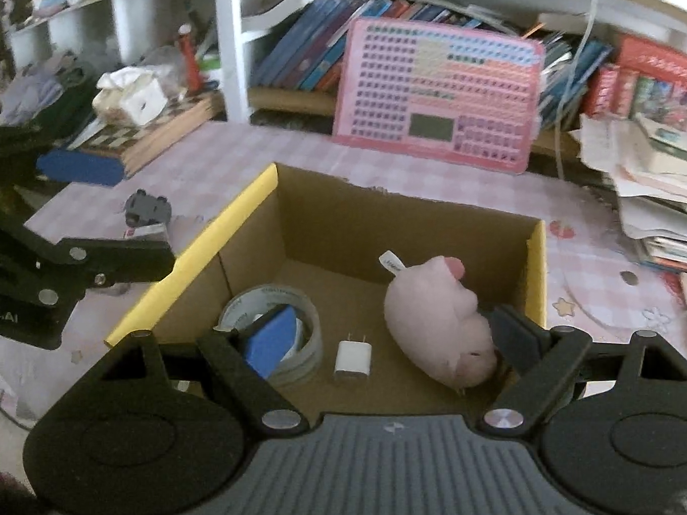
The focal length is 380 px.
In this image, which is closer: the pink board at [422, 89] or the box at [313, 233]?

box

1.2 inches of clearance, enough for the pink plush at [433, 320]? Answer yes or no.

No.

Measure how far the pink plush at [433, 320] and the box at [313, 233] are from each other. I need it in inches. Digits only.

6

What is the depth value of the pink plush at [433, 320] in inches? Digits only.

11

